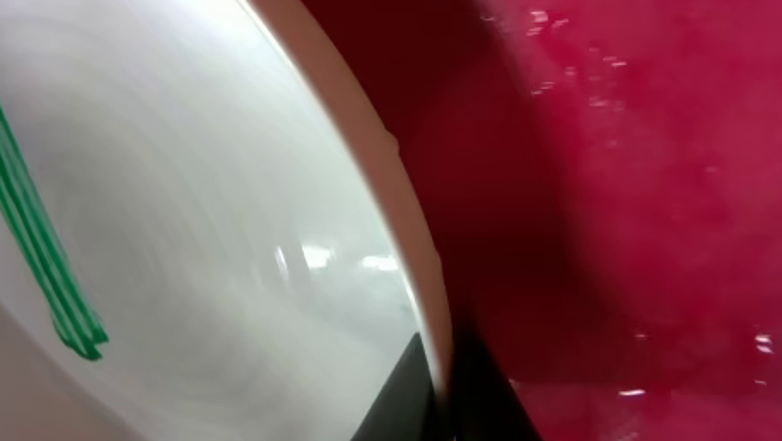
Input: how far left-right is the tray at (726, 105) relative to the hand
Tell me briefly.
Output: Roughly 0.034 meters right for the tray at (726, 105).
Input: Which direction along the image's vertical axis must the gripper shift to point at the tray at (726, 105)? Tell me briefly.
Output: In the picture, up.
